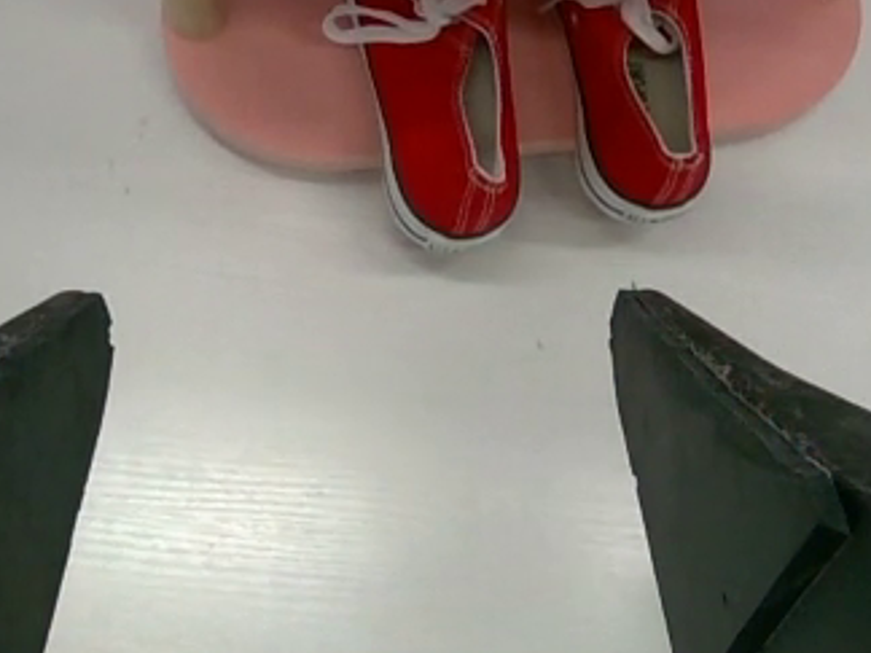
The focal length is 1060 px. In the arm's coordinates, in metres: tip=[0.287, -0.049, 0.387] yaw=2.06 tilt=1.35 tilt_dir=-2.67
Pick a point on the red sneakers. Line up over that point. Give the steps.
Red sneakers: at (442, 108)
Going straight down, the gripper lands at: (328, 588)
Offset right in the picture ≈ 0.048 m
Offset up in the picture ≈ 0.209 m
Picture right, in the arm's axes = (cos(yaw), sin(yaw)) = (cos(2.06), sin(2.06)) = (-0.470, 0.883)
Picture up, in the arm's axes = (-sin(yaw), cos(yaw)) = (-0.883, -0.470)
Move = offset right × picture right + offset up × picture up = 0.048 × (-0.470, 0.883) + 0.209 × (-0.883, -0.470) = (-0.207, -0.056) m
Goal = tip + move = (0.287, -0.049) + (-0.207, -0.056) = (0.080, -0.105) m
Length of the move = √((-0.207)² + (-0.056)²) = 0.214 m
Lined up before moving (within 0.02 m)? 0.214 ≥ 0.02, so no
